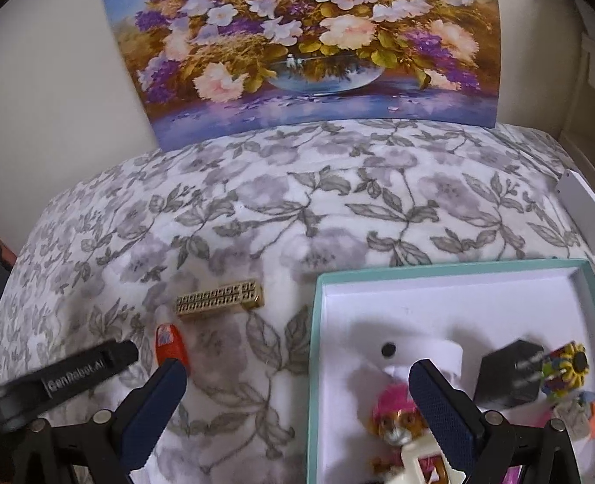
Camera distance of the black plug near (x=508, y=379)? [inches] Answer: 4.2 in
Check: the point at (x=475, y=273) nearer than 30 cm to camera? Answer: yes
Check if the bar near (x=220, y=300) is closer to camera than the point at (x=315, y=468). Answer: no
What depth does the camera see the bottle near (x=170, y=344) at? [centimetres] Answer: 19.6 cm
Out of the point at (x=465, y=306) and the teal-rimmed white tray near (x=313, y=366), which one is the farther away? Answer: the point at (x=465, y=306)
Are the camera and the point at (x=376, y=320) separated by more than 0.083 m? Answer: yes
